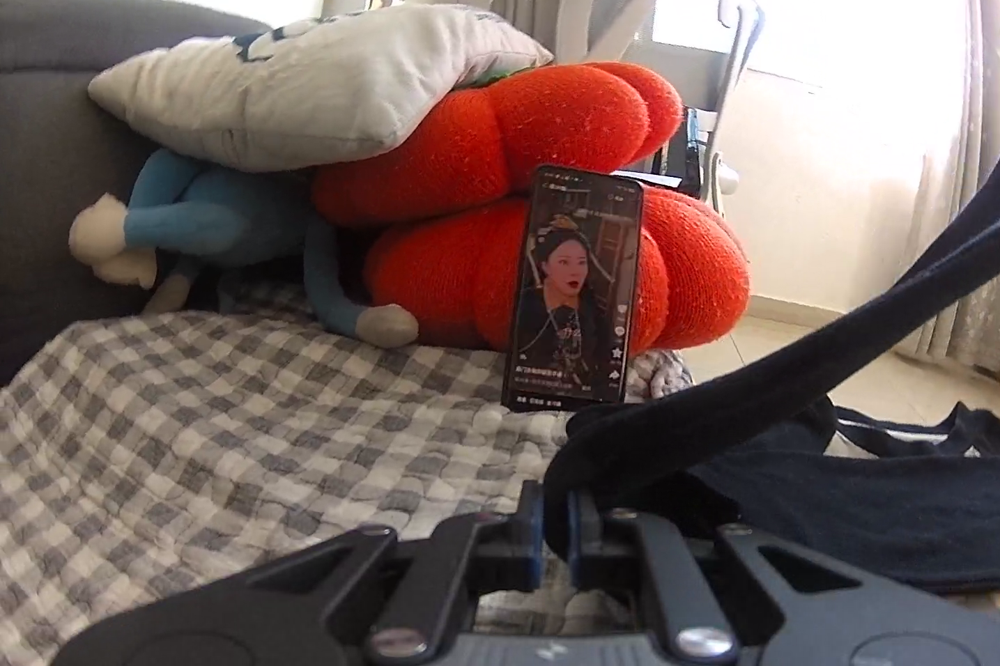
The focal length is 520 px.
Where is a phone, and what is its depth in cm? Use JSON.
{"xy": [578, 258], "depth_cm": 32.2}
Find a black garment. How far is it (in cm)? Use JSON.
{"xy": [714, 409], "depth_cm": 11.5}
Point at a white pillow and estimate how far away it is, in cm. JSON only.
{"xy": [339, 88], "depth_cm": 29.2}
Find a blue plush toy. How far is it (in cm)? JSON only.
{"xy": [222, 217], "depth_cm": 34.9}
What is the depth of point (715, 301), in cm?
37.6
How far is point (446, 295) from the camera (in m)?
0.369
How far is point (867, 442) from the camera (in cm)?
26.7
